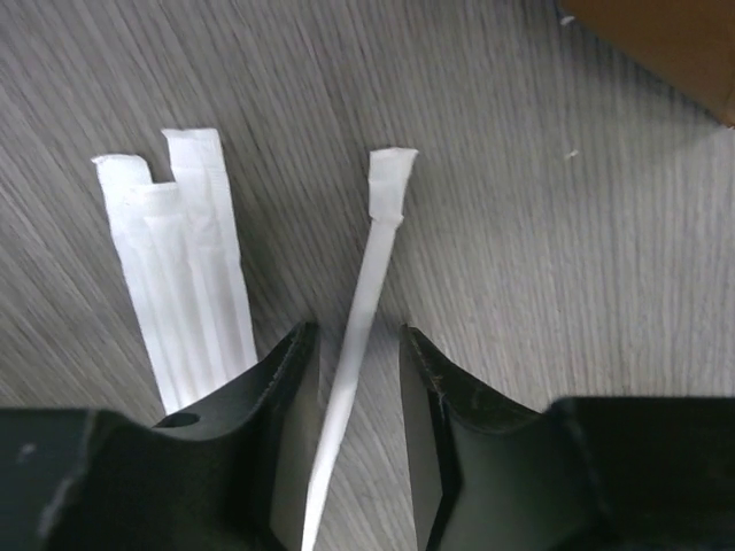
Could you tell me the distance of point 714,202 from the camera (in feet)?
0.45

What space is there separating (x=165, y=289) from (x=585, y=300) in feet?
0.45

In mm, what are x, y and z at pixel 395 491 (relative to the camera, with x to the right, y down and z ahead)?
(12, 92, 192)

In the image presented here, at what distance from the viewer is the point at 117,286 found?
0.14 metres

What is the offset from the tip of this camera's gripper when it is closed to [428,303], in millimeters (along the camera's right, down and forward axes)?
(23, -10, 0)

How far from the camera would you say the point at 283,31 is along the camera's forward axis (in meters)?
0.11

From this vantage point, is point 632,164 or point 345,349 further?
point 345,349

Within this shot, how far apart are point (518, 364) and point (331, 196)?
91 mm

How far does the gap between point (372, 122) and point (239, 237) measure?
52 mm

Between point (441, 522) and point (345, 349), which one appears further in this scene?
point (345, 349)

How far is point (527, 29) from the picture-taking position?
0.371 ft

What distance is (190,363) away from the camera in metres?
0.15

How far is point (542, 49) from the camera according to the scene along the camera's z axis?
0.12 m

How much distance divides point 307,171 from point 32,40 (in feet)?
0.24

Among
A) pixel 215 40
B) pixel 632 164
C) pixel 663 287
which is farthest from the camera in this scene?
pixel 663 287

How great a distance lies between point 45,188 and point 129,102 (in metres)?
0.04

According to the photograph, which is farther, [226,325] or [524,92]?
[226,325]

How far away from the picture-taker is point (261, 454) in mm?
60

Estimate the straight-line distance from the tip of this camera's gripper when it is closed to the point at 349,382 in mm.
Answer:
22

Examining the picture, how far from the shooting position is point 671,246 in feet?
0.47

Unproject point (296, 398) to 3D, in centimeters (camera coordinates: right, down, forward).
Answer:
(-1.5, 2.5, 9.2)

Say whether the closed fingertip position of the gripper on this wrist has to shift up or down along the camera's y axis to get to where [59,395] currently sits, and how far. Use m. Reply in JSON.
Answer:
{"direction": "down", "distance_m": 0.023}

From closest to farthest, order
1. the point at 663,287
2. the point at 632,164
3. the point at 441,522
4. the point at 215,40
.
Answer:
the point at 441,522 → the point at 215,40 → the point at 632,164 → the point at 663,287

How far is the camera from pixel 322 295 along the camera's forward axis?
146 mm

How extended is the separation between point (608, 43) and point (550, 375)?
0.362ft

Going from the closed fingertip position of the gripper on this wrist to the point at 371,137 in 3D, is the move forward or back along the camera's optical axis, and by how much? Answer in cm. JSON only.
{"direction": "back", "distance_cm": 2.6}

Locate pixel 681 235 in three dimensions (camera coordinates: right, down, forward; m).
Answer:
(0.100, -0.014, 0.143)
